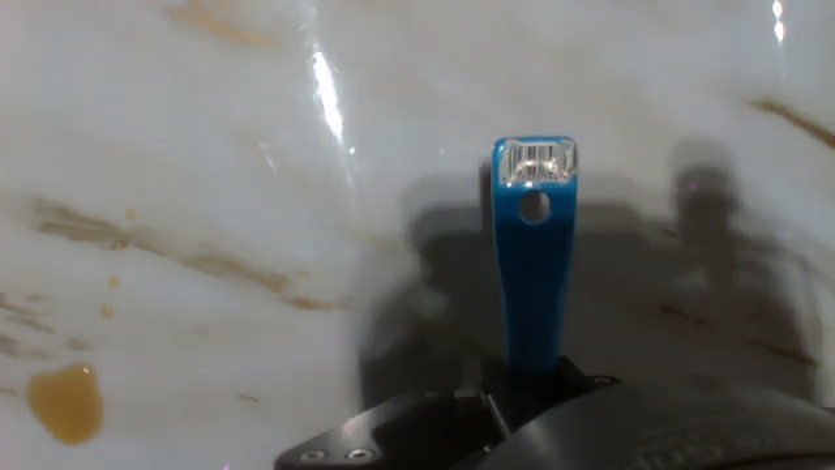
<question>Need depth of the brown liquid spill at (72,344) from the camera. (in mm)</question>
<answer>240</answer>
